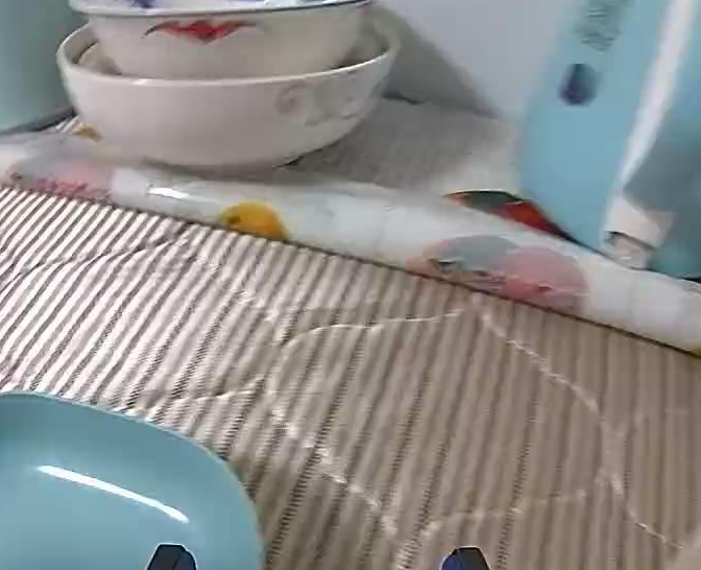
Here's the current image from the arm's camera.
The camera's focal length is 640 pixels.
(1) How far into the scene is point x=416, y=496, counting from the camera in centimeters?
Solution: Approximately 22.6 centimeters
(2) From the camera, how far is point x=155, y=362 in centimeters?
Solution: Approximately 26.4 centimeters
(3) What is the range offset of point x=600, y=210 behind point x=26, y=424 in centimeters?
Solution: Approximately 10.1 centimeters
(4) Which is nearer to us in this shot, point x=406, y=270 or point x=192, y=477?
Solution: Point x=192, y=477
